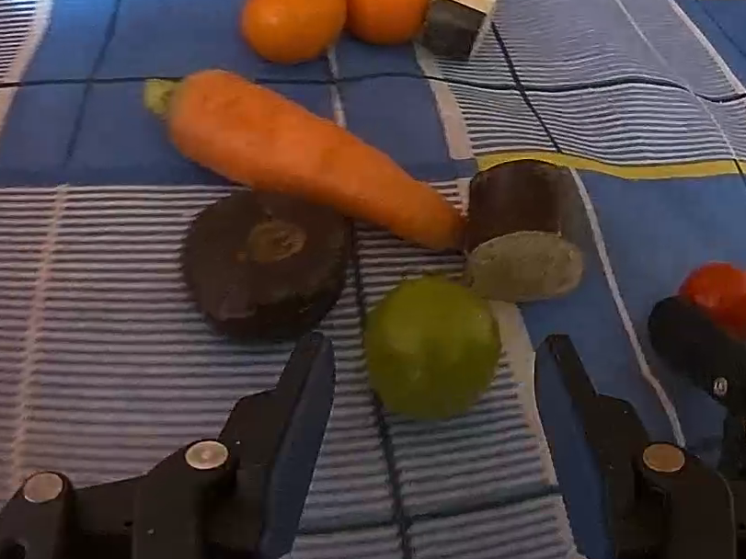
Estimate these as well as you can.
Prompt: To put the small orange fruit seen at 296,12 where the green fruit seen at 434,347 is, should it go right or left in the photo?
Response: right

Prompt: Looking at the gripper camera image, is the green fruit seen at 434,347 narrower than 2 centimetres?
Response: no

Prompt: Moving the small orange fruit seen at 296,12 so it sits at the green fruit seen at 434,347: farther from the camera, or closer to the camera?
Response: closer

